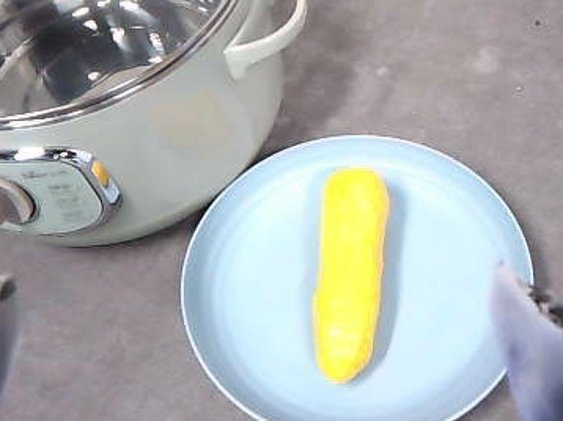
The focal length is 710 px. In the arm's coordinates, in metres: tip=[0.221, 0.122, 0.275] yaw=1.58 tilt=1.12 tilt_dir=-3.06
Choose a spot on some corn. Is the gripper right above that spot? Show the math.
Corn: pixel (354, 197)
Going straight down, the gripper lands: below the image
Offset right in the image ≈ 0.027 m
Offset up in the image ≈ 0.194 m
Image right, in the arm's axes = (cos(yaw), sin(yaw)) = (cos(1.58), sin(1.58)) = (-0.009, 1.000)
Image up, in the arm's axes = (-sin(yaw), cos(yaw)) = (-1.000, -0.009)
Move = offset right × image right + offset up × image up = 0.027 × (-0.009, 1.000) + 0.194 × (-1.000, -0.009) = (-0.194, 0.025) m
Target = tip + move = (0.221, 0.122) + (-0.194, 0.025) = (0.027, 0.147) m
Length of the move = √((-0.194)² + 0.025²) = 0.196 m
Lined up (within 0.02 m)? 0.196 ≥ 0.02, so no
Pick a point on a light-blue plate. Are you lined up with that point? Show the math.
Light-blue plate: pixel (250, 267)
Going straight down, the gripper lands: below the image
Offset right in the image ≈ -0.040 m
Offset up in the image ≈ 0.177 m
Image right, in the arm's axes = (cos(yaw), sin(yaw)) = (cos(1.58), sin(1.58)) = (-0.009, 1.000)
Image up, in the arm's axes = (-sin(yaw), cos(yaw)) = (-1.000, -0.009)
Move = offset right × image right + offset up × image up = -0.040 × (-0.009, 1.000) + 0.177 × (-1.000, -0.009) = (-0.177, -0.042) m
Target = tip + move = (0.221, 0.122) + (-0.177, -0.042) = (0.044, 0.080) m
Length of the move = √((-0.177)² + (-0.042)²) = 0.182 m
Lined up (within 0.02 m)? 0.182 ≥ 0.02, so no
